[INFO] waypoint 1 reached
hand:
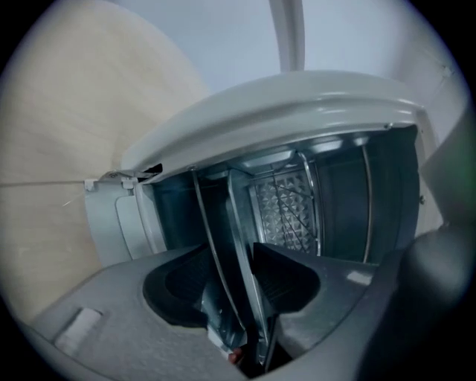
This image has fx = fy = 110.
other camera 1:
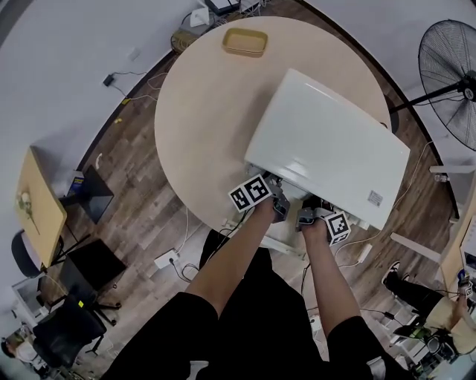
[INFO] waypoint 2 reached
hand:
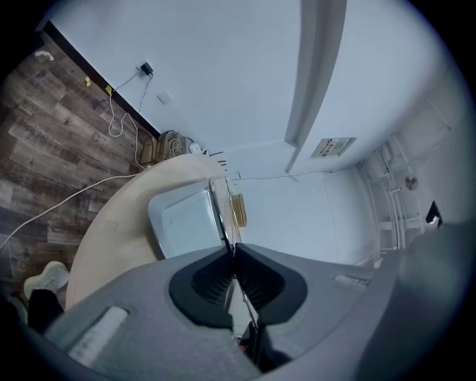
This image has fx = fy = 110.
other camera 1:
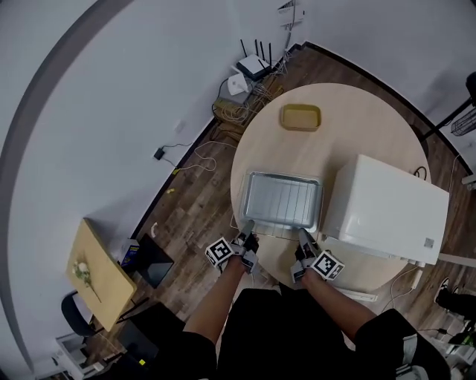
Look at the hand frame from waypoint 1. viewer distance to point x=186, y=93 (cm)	21.2
